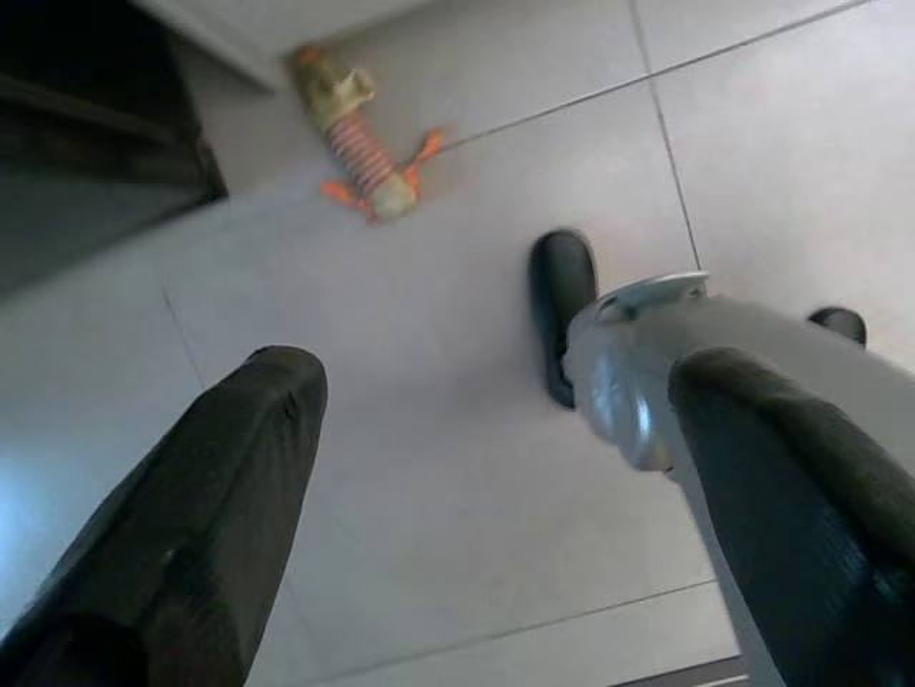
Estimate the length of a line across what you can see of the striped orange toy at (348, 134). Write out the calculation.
True span ≈ 14.9 cm
Opposite edges: (301, 94), (419, 193)
Apparent span = sqrt((419 - 301)^2 + (193 - 94)^2) = 154 px
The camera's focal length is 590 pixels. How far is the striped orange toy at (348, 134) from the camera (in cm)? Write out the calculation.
Distance = focal length * true span / apparent span = 590 * 14.9 / 154 = 57.1 cm
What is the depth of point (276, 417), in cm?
7.7
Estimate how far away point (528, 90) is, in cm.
57.6
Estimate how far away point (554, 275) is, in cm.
59.8
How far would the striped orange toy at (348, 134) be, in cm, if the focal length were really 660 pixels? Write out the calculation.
Distance = focal length * true span / apparent span = 660 * 14.9 / 154 = 63.9 cm
